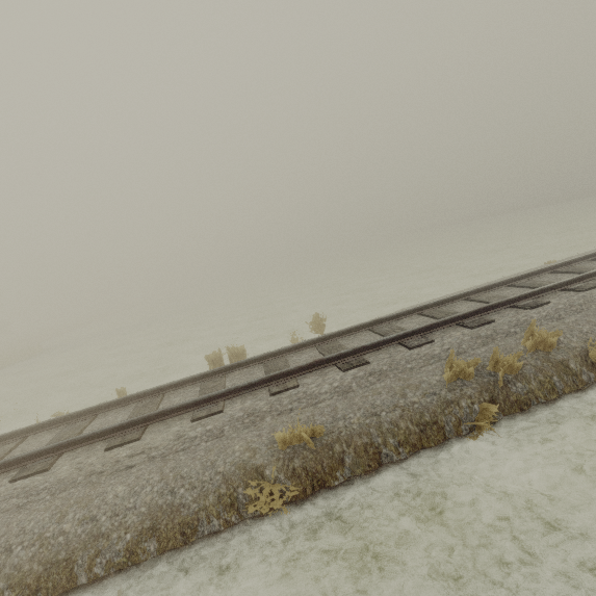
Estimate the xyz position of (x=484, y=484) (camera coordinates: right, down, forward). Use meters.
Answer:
(2.52, 2.52, 4.37)

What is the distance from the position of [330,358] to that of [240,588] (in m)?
3.74

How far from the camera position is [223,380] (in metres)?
7.38

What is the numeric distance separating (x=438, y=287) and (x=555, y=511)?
14331 mm

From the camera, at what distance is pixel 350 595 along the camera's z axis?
3.54m

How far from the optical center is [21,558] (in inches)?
162

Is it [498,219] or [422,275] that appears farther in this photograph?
[498,219]

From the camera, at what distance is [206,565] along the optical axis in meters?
4.03

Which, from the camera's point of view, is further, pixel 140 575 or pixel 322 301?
pixel 322 301

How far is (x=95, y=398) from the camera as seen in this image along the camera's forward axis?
1317 cm

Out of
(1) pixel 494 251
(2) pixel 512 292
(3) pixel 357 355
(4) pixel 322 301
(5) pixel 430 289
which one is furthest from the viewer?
(1) pixel 494 251

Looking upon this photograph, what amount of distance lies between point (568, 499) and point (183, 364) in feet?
45.9

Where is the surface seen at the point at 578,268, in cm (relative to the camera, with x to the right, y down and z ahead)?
(761, -78, 878)

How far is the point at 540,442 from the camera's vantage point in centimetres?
469

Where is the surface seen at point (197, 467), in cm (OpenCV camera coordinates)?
(-143, 242, 474)

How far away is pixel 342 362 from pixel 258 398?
5.80 feet

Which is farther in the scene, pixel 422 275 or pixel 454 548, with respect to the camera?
pixel 422 275

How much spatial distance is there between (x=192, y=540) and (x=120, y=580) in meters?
0.89

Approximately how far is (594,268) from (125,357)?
21.0m

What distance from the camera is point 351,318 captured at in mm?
15424

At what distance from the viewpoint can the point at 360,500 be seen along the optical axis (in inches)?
171

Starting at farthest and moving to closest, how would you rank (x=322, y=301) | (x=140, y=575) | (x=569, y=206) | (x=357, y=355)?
(x=569, y=206) > (x=322, y=301) > (x=357, y=355) > (x=140, y=575)

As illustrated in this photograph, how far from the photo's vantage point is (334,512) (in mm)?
4278
